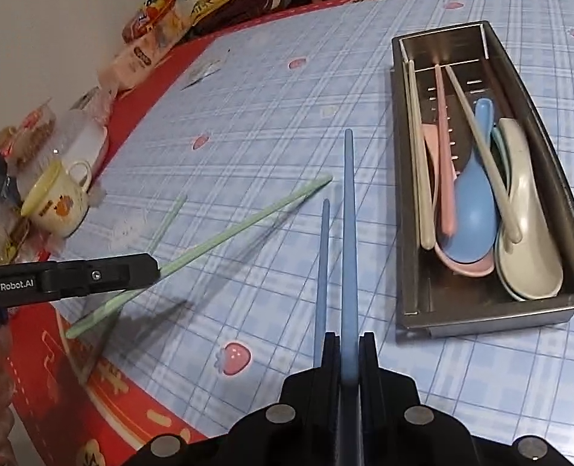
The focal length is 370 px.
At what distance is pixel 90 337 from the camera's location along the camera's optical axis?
0.34 metres

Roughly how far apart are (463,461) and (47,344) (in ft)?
1.60

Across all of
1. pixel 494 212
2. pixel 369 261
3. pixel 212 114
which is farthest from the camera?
pixel 212 114

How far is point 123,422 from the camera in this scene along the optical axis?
262mm

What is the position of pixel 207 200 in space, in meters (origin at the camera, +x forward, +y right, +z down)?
(0.365, -0.080, -0.032)

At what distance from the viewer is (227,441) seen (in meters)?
0.07

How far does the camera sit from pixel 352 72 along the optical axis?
384 millimetres

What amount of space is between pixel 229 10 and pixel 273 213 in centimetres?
77.5

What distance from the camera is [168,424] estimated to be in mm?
241

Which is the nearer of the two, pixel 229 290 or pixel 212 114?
pixel 229 290

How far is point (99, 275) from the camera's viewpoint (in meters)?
0.19

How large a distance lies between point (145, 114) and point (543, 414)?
70.3cm

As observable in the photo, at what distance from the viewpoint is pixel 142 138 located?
22.10 inches

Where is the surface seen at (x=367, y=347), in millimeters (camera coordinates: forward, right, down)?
(110, 25, 36)

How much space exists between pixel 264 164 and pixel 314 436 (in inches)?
11.87

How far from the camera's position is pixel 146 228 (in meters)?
0.40

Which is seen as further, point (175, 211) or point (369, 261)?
point (175, 211)

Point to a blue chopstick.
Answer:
[349, 233]

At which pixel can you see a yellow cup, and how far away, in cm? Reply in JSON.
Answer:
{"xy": [57, 202], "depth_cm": 46.1}
